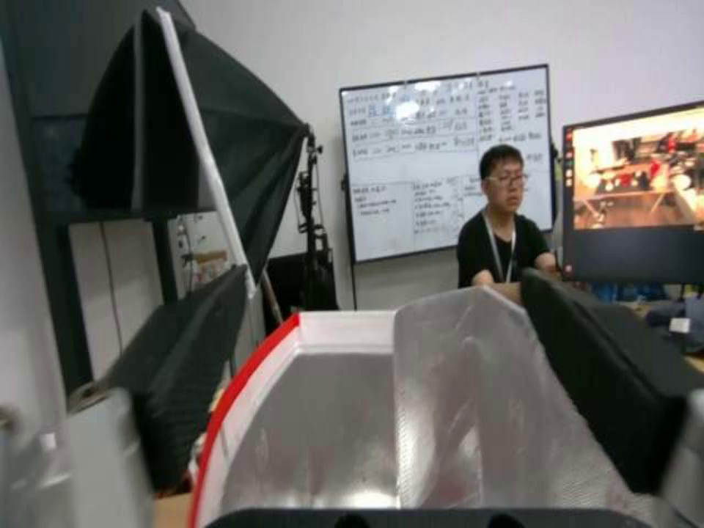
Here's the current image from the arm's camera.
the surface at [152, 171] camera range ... 100.9 cm.
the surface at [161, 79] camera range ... 106.9 cm.
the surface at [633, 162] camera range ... 94.0 cm.
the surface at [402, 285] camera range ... 289.4 cm.
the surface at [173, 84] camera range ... 112.8 cm.
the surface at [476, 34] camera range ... 255.6 cm.
